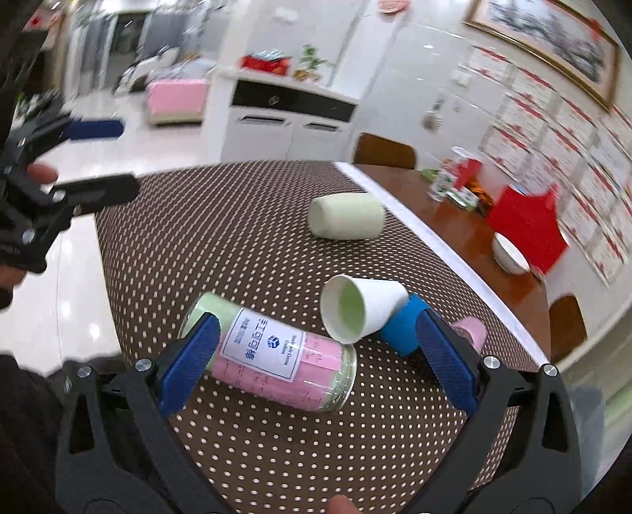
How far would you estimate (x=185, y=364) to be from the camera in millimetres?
75

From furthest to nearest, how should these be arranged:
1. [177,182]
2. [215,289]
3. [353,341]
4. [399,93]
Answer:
[399,93]
[177,182]
[215,289]
[353,341]

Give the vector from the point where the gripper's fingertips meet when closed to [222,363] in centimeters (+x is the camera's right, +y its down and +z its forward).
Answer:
(-7.1, 5.1, 2.6)

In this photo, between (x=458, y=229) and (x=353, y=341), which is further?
(x=458, y=229)

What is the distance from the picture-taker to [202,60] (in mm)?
2464

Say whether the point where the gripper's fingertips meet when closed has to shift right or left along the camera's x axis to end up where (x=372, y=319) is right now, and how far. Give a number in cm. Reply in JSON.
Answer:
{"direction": "right", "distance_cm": 5.4}

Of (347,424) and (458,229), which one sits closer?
(347,424)

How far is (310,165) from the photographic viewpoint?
0.601 metres

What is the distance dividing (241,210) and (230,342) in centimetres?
25.5

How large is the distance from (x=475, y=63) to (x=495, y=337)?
1390mm

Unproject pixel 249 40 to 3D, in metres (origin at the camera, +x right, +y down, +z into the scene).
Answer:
(-0.396, -1.203, 1.015)

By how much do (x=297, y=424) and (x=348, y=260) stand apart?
0.826 ft

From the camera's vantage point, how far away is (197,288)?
0.248 meters

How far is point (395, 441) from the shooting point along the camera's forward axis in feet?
0.596

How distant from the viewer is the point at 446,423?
0.675 feet

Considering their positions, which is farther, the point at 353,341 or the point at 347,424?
the point at 353,341

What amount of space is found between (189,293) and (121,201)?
164 mm

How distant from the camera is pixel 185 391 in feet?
0.233

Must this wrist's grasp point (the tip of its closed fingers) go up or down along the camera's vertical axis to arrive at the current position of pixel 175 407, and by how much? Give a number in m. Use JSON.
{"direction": "down", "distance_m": 0.021}

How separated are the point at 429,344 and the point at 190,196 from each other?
38.6cm

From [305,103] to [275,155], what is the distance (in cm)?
36.3

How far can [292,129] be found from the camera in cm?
133.2

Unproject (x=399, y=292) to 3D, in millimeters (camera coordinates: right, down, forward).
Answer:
(98, 57, 273)

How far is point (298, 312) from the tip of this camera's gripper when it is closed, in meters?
0.154

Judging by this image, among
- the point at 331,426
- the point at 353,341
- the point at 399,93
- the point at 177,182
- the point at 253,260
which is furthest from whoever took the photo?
the point at 399,93

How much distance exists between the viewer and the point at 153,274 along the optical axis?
233 millimetres

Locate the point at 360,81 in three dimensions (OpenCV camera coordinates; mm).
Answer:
(302, -1142, 1417)
